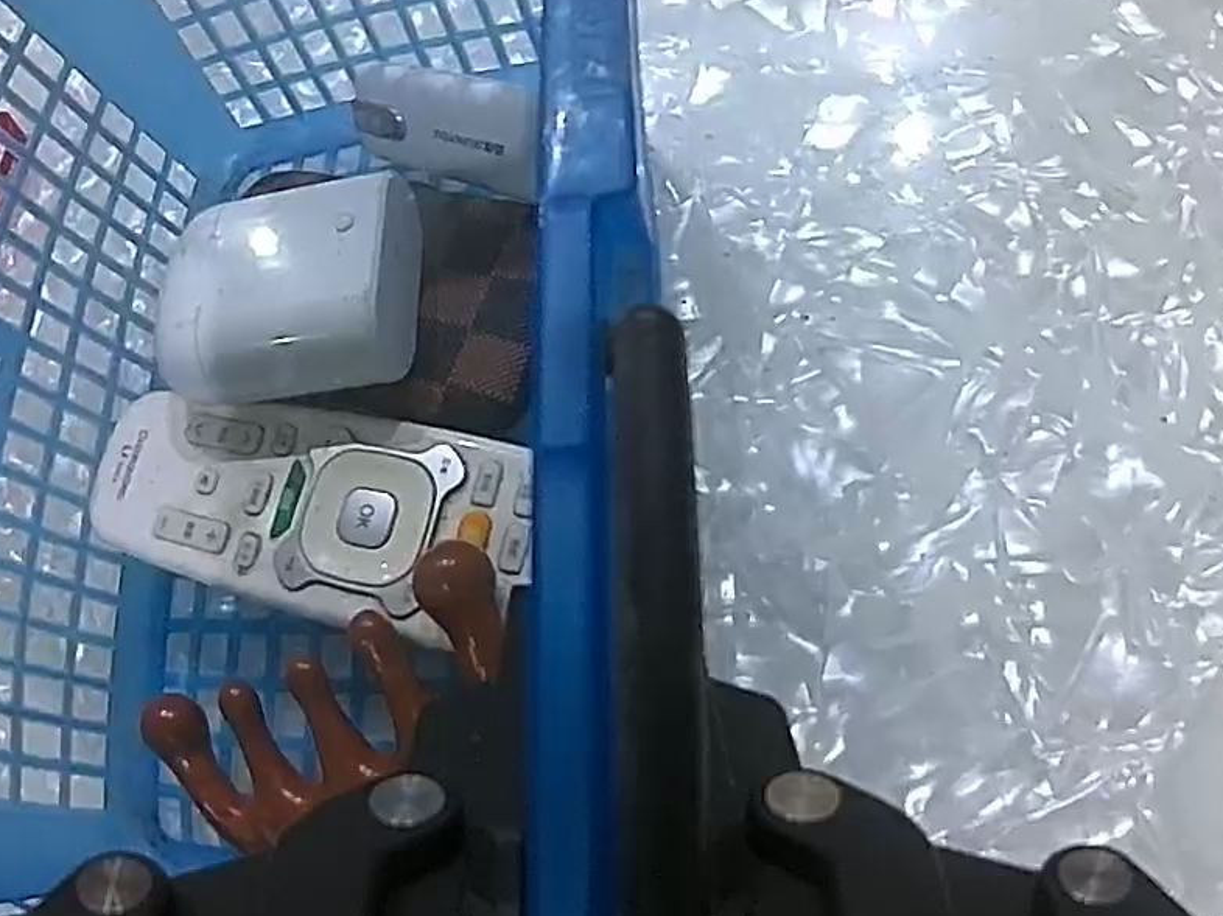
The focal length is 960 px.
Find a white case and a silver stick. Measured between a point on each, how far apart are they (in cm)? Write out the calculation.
White case: pixel (293, 308), depth ≈ 19.1 cm
Silver stick: pixel (448, 122), depth ≈ 22.5 cm
Difference across the image ≈ 5.5 cm
Depth difference = 22.5 - 19.1 = 3.4 cm
Distance = sqrt(difference across the image^2 + depth difference^2) = sqrt(5.5^2 + 3.4^2) = 6.5 cm
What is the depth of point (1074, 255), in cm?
22.4
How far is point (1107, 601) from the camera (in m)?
0.188
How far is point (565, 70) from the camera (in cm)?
9.8
